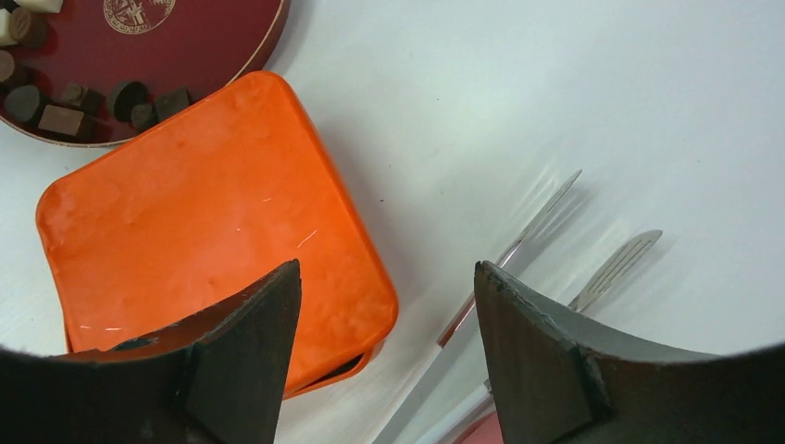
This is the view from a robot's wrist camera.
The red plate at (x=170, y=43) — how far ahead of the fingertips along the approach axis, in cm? roughly 25.7 cm
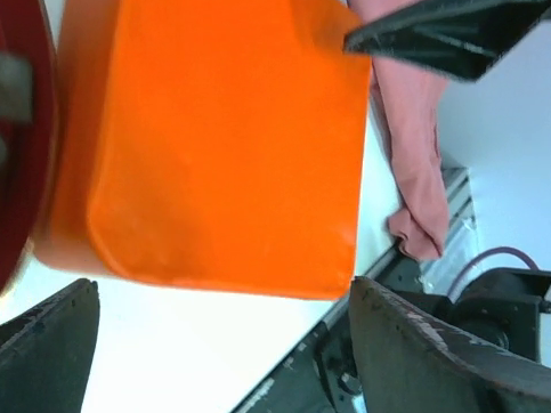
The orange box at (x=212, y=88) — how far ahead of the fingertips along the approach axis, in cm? roughly 11.7 cm
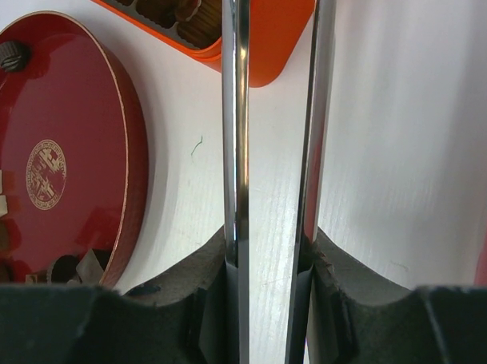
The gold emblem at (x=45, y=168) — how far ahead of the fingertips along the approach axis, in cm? roughly 14.7 cm
